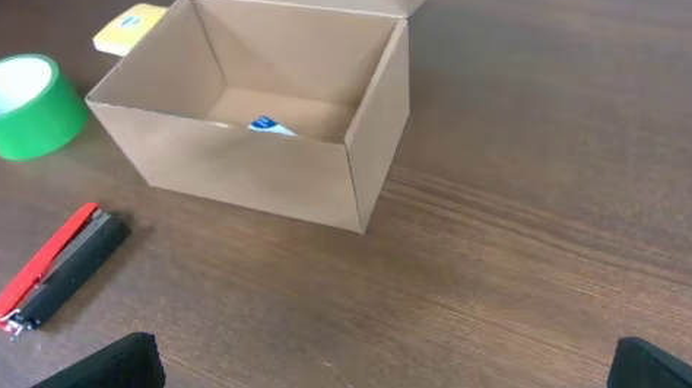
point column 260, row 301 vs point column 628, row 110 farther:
point column 628, row 110
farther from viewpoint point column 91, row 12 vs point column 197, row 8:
point column 91, row 12
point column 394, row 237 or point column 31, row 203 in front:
point column 394, row 237
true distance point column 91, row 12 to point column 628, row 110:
61.8 cm
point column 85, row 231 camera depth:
37.7 cm
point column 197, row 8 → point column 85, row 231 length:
20.5 cm
